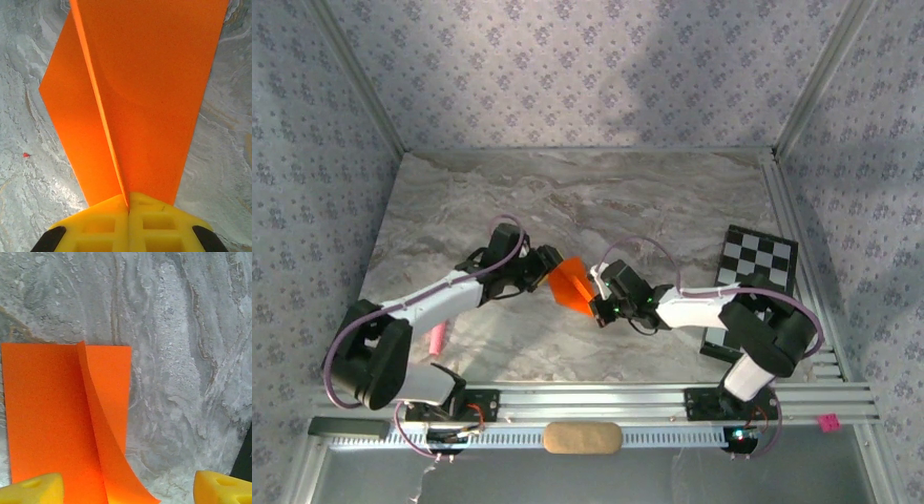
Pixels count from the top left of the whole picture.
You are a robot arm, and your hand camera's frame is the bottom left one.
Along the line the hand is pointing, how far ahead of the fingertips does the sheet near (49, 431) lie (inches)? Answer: 2.3
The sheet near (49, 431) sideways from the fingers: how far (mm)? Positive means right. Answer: -51
